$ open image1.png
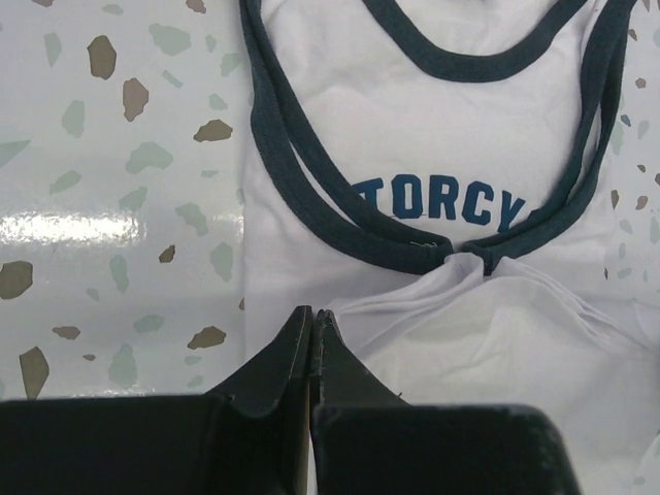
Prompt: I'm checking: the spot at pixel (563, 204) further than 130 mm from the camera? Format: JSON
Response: {"answer": true}

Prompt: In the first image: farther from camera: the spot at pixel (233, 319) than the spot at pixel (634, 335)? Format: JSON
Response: {"answer": false}

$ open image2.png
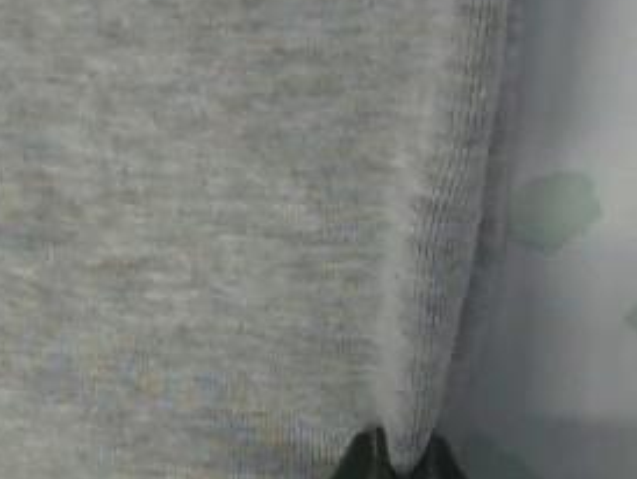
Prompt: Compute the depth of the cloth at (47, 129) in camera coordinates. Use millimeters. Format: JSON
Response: {"answer_mm": 148}

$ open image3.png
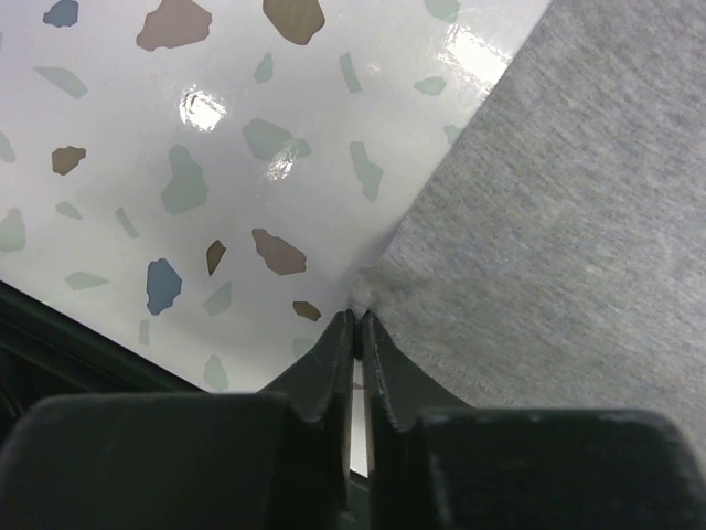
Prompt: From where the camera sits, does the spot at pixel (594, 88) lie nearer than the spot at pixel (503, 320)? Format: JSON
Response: {"answer": true}

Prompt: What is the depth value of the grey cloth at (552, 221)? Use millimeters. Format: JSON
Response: {"answer_mm": 138}

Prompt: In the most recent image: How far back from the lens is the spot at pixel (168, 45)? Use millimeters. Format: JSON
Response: {"answer_mm": 123}

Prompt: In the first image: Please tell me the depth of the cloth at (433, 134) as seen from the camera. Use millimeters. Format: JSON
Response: {"answer_mm": 242}

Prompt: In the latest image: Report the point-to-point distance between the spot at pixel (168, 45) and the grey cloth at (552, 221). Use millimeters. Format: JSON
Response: {"answer_mm": 127}

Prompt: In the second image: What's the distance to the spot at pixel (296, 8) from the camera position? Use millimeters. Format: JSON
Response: {"answer_mm": 125}

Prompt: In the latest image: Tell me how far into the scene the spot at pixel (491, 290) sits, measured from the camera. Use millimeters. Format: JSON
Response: {"answer_mm": 147}

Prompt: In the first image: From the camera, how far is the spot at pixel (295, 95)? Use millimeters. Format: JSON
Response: {"answer_mm": 218}

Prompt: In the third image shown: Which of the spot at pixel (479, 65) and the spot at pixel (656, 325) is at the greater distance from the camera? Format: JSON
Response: {"answer": "spot at pixel (656, 325)"}

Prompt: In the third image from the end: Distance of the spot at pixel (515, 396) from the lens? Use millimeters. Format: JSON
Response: {"answer_mm": 239}

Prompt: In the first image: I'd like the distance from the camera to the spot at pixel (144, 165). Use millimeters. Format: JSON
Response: {"answer_mm": 197}

